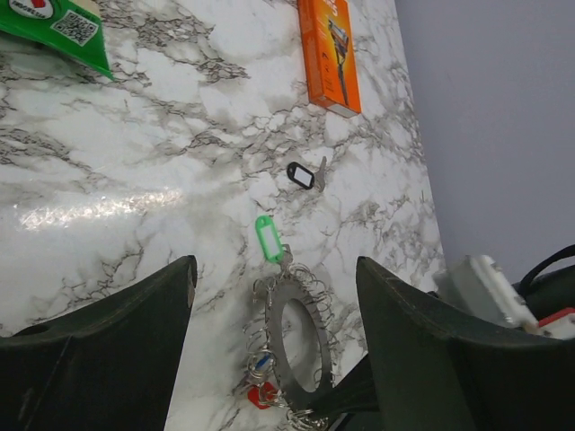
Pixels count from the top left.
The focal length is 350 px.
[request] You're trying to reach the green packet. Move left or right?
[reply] Left
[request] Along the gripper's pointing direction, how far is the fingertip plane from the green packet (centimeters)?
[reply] 13.0 centimetres
